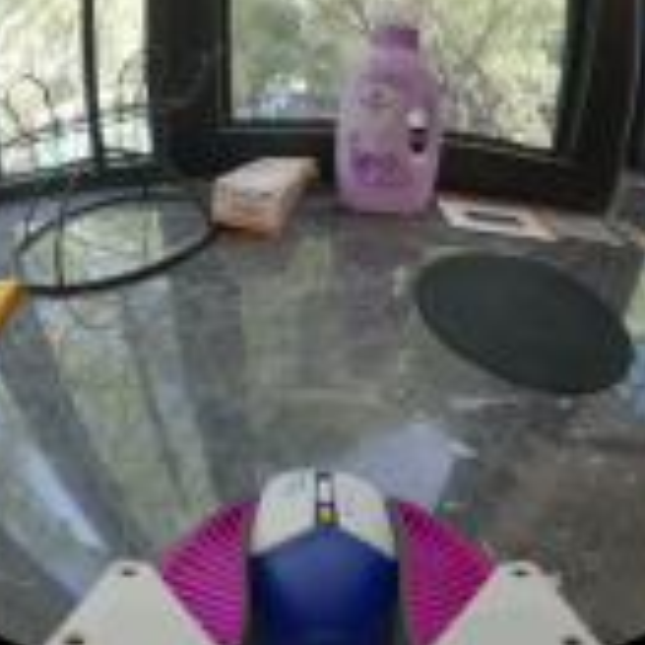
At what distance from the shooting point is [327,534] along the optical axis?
11.6 centimetres

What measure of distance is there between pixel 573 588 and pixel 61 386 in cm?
33.6

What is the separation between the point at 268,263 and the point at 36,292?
0.24 metres

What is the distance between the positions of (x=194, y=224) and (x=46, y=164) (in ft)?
1.35

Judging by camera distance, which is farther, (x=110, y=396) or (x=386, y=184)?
(x=386, y=184)

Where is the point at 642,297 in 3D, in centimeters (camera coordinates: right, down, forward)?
(37.6, -3.4, 40.2)

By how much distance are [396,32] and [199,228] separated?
323 millimetres

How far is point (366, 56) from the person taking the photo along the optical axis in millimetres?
426

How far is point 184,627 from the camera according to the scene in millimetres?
71

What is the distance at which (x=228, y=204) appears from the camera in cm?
44.8

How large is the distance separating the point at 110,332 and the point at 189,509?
177 mm

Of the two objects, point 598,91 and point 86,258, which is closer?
point 86,258

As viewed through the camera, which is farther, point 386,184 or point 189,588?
point 386,184

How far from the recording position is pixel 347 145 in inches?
19.03

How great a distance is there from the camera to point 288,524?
122 millimetres

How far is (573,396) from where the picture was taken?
269 millimetres

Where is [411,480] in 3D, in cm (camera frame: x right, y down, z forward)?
(4.7, 8.3, 21.5)

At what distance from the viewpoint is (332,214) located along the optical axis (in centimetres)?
51.9

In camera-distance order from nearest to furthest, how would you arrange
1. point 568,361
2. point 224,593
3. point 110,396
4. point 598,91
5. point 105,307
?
point 224,593, point 110,396, point 568,361, point 105,307, point 598,91

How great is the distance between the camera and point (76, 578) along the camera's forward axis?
0.499ft

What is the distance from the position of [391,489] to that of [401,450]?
0.03 m

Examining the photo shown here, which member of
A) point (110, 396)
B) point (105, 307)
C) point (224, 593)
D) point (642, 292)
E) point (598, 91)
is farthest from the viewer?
point (598, 91)

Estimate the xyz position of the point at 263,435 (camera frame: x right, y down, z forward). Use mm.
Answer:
(-34, 64, 238)
